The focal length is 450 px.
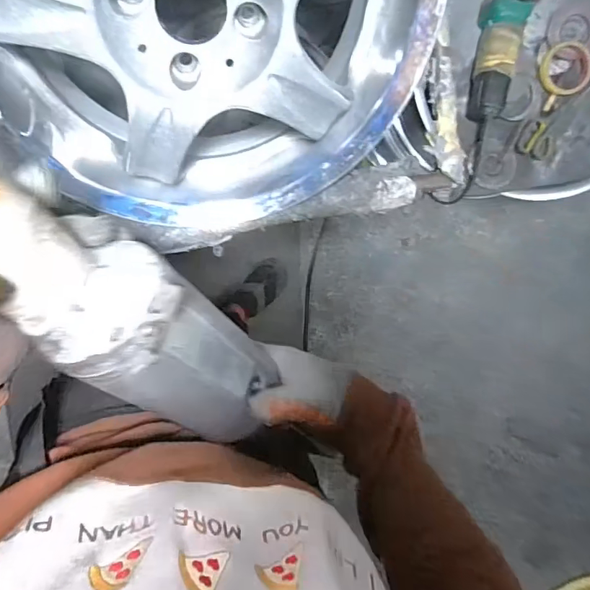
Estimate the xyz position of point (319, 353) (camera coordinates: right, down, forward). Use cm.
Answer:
(6.3, 15.0, 124.8)

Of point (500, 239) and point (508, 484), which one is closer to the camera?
point (500, 239)

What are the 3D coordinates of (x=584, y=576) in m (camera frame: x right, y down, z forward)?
(0.873, 0.842, 1.555)

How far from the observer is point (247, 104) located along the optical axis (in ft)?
1.199

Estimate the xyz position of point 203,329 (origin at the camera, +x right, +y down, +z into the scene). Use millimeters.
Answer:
(-65, 23, 316)

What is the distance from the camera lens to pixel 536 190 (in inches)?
32.49

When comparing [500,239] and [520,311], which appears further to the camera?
[520,311]

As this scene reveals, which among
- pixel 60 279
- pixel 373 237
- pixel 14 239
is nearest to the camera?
pixel 14 239

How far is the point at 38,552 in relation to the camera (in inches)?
9.87

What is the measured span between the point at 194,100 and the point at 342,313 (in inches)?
37.00

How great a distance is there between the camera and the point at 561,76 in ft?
2.555

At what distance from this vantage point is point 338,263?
122.3cm

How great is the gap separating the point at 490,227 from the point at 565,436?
2.887ft

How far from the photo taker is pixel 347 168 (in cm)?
43.6

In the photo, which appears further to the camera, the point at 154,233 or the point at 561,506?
the point at 561,506

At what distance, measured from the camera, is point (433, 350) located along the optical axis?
53.66 inches

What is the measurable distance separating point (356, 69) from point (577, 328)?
142.2 cm

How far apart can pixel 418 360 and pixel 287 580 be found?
3.780 feet

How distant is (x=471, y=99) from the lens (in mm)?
758

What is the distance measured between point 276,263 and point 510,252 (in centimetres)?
66.7

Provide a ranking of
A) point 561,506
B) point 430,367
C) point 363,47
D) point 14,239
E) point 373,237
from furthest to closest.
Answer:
point 561,506 > point 430,367 > point 373,237 > point 363,47 > point 14,239

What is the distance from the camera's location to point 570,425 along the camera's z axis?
1.660 metres

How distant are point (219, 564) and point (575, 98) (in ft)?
2.918
